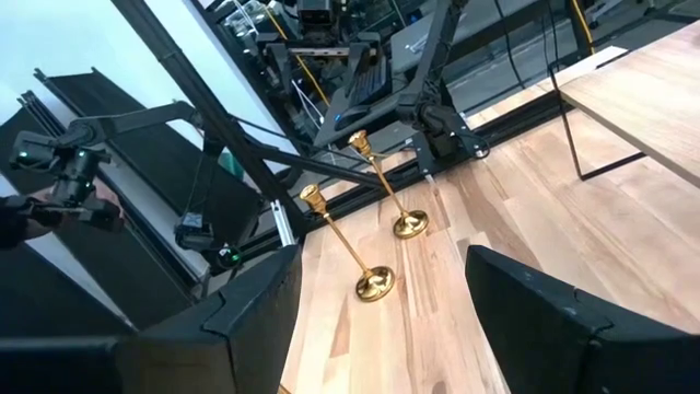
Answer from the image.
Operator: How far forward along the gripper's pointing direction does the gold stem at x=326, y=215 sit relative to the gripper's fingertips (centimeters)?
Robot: Around 35.7 cm
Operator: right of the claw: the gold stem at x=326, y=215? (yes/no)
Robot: No
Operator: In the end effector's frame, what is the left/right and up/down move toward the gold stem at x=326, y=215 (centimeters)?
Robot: Left 5.4 cm, down 14.1 cm
